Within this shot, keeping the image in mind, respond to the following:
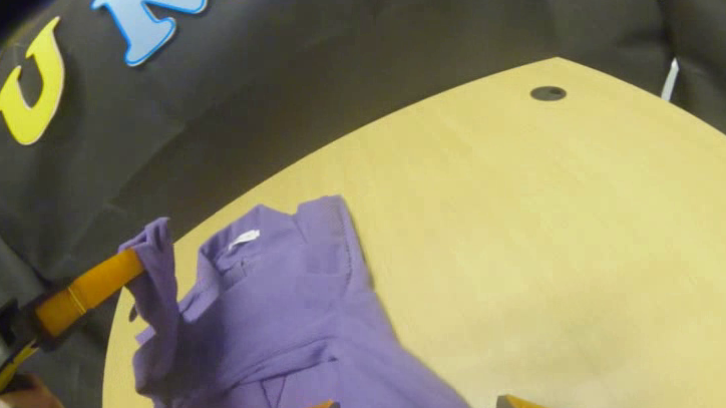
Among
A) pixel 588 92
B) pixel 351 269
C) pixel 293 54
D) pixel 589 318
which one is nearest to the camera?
pixel 589 318

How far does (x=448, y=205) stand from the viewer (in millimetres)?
320

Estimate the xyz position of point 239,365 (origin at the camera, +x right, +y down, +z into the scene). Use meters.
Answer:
(-0.131, 0.174, 0.268)

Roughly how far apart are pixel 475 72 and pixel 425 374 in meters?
0.55

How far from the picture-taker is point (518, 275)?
22.3cm

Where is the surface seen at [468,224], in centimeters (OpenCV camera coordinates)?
(9.8, 2.0, 28.8)

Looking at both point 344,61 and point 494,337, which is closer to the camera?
point 494,337

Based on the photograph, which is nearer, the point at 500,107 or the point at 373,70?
the point at 500,107

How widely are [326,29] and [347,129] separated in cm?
21.1

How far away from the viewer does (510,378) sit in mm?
166

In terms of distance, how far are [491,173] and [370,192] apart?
0.492 feet

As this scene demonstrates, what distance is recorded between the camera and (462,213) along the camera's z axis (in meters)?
0.30

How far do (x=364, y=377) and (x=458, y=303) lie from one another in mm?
99

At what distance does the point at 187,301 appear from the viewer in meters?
0.42

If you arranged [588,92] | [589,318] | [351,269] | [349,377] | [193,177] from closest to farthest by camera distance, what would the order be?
[589,318] < [349,377] < [351,269] < [588,92] < [193,177]

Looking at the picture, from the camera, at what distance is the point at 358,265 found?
0.29 meters

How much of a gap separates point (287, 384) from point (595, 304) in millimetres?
262

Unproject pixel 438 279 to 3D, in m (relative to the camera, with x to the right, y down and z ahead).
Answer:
(0.063, 0.071, 0.257)

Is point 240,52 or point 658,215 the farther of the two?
point 240,52

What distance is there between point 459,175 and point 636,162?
7.81 inches

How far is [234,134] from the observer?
52.3cm

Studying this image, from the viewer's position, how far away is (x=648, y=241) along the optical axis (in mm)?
182

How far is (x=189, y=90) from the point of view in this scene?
44.6cm
